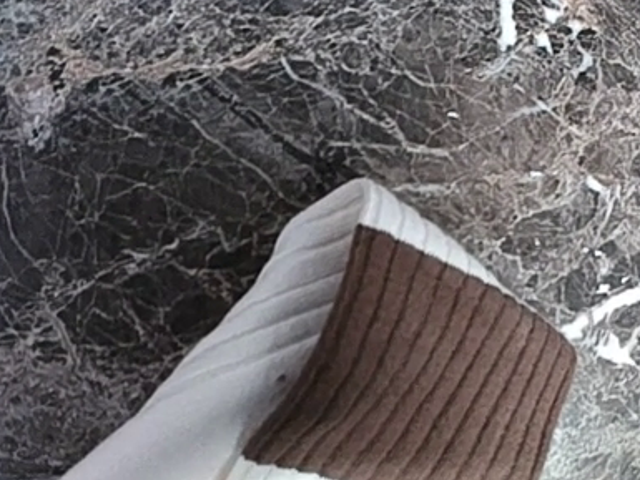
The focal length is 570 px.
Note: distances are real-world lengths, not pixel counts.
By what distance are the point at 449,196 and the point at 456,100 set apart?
28 millimetres

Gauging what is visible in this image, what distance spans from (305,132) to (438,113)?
0.038 meters

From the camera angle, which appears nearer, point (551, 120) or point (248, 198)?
point (248, 198)

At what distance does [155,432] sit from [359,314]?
54 mm

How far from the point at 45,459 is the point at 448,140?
0.139m

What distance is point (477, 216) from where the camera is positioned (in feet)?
0.516

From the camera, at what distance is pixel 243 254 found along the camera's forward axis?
14.2cm

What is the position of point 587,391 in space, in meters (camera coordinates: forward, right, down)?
(0.168, 0.088, 0.049)

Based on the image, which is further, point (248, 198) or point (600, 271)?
point (600, 271)

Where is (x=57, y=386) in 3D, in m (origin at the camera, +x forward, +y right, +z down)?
(0.131, -0.067, 0.036)

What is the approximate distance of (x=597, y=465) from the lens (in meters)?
0.171

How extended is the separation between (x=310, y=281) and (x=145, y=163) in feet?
0.164

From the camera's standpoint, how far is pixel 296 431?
4.94 inches

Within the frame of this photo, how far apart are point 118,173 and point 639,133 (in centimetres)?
16.4

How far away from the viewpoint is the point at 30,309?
5.10 inches

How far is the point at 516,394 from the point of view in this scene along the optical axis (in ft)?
0.462

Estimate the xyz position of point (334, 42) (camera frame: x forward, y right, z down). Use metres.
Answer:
(0.147, 0.004, -0.053)

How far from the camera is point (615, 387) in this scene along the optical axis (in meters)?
0.172

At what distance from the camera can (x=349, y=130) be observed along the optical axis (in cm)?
14.8

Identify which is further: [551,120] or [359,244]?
[551,120]

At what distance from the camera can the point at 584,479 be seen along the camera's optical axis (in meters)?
0.169
